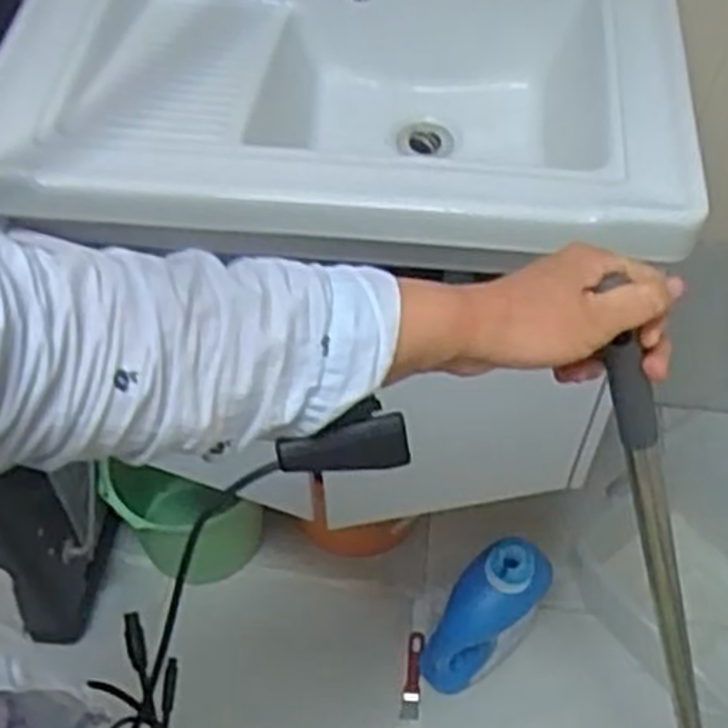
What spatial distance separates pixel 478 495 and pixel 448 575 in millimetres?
531

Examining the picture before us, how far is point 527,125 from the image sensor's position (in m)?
1.042

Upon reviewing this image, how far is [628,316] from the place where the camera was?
0.505 meters

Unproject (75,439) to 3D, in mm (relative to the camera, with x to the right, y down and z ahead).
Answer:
(-134, 35, 439)

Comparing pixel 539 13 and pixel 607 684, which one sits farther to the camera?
pixel 607 684

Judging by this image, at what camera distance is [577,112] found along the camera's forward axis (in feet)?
3.344

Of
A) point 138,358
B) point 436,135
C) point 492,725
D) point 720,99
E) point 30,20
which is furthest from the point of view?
point 492,725

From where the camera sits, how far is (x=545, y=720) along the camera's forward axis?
1470mm

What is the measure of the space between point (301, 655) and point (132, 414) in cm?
116.7

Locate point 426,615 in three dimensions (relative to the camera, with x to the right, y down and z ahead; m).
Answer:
(0.100, 0.401, 1.538)

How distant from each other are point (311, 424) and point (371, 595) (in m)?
1.141

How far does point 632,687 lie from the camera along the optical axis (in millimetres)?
1492

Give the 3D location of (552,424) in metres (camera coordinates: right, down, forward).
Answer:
(0.197, 0.063, 1.005)

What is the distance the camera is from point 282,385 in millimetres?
467

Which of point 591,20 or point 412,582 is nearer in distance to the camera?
point 591,20

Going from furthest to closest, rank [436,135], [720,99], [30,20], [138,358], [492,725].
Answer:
1. [492,725]
2. [720,99]
3. [436,135]
4. [30,20]
5. [138,358]

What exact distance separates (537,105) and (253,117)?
315 millimetres

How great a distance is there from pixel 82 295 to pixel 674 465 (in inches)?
58.92

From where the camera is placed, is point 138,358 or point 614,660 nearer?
point 138,358

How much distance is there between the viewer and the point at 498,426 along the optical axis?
1024mm

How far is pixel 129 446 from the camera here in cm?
45.9

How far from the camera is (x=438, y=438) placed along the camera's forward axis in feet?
3.413

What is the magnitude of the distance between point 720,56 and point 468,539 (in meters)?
0.825
